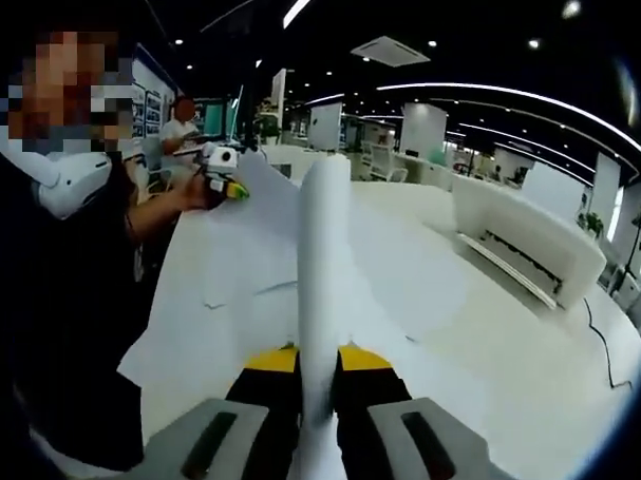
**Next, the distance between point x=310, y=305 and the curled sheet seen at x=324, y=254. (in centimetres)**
Close to 2.3 centimetres.

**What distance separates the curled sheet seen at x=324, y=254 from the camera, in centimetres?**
It's about 9.8 centimetres away.

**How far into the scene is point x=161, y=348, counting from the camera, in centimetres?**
Roughly 16.1 centimetres from the viewpoint.

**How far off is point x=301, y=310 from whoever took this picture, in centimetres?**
9.7 centimetres.

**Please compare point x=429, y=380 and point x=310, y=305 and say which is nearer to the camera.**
Point x=310, y=305 is nearer the lens.

